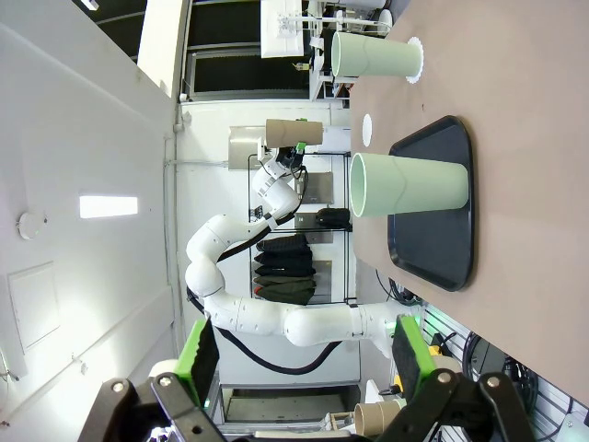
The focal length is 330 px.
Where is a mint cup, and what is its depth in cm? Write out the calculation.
Pixel: (389, 184)
Edge pixels: (409, 158), (409, 212)
Size in pixels = 212 − 158 = 54 px
True size ≈ 7.0 cm
Depth = focal length × true size ÷ size in pixels = 330 × 7.0 ÷ 54 = 42.8 cm
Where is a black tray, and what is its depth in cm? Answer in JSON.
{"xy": [430, 243], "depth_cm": 55.2}
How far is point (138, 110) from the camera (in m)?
3.314
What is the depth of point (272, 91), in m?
4.433
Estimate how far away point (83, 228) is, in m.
2.291
